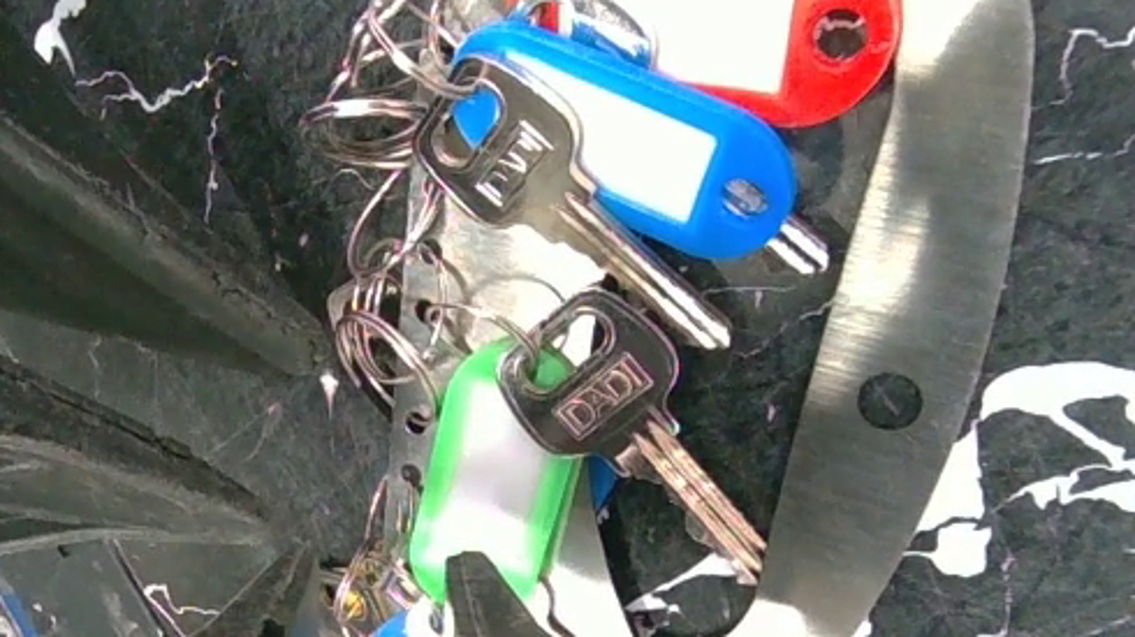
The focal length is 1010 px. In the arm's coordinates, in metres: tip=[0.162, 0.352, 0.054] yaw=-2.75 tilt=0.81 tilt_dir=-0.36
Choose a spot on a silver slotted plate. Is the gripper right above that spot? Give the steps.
Silver slotted plate: pixel (913, 309)
Going straight down, the gripper lands at: (451, 528)
Gap right in the picture ≈ 0.061 m
Gap up in the picture ≈ 0.041 m
Picture right, in the arm's axes = (cos(yaw), sin(yaw)) = (cos(-2.75), sin(-2.75)) = (-0.924, -0.382)
Picture up, in the arm's axes = (-sin(yaw), cos(yaw)) = (0.382, -0.924)
Move = gap right × picture right + gap up × picture up = 0.061 × (-0.924, -0.382) + 0.041 × (0.382, -0.924) = (-0.041, -0.061) m
Goal = tip + move = (0.162, 0.352) + (-0.041, -0.061) = (0.121, 0.291) m
Distance to move = √((-0.041)² + (-0.061)²) = 0.073 m
Lined up (within 0.02 m)? 0.073 ≥ 0.02, so no
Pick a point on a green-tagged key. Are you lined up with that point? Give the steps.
Green-tagged key: pixel (496, 489)
Going straight down, the gripper lands at: (451, 528)
Gap right in the picture ≈ 0.006 m
Gap up in the picture ≈ 0.007 m
Picture right, in the arm's axes = (cos(yaw), sin(yaw)) = (cos(-2.75), sin(-2.75)) = (-0.924, -0.382)
Picture up, in the arm's axes = (-sin(yaw), cos(yaw)) = (0.382, -0.924)
Move = gap right × picture right + gap up × picture up = 0.006 × (-0.924, -0.382) + 0.007 × (0.382, -0.924) = (-0.003, -0.009) m
Goal = tip + move = (0.162, 0.352) + (-0.003, -0.009) = (0.159, 0.343) m
Distance to move = √((-0.003)² + (-0.009)²) = 0.009 m
Lined up (within 0.02 m)? 0.009 < 0.02, so yes
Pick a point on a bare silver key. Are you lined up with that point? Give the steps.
Bare silver key: pixel (517, 181)
Going straight down, the gripper lands at: (451, 528)
Gap right in the picture ≈ 0.010 m
Gap up in the picture ≈ 0.054 m
Picture right, in the arm's axes = (cos(yaw), sin(yaw)) = (cos(-2.75), sin(-2.75)) = (-0.924, -0.382)
Picture up, in the arm's axes = (-sin(yaw), cos(yaw)) = (0.382, -0.924)
Move = gap right × picture right + gap up × picture up = 0.010 × (-0.924, -0.382) + 0.054 × (0.382, -0.924) = (0.011, -0.054) m
Goal = tip + move = (0.162, 0.352) + (0.011, -0.054) = (0.173, 0.298) m
Distance to move = √(0.011² + (-0.054)²) = 0.055 m
Lined up (within 0.02 m)? 0.055 ≥ 0.02, so no
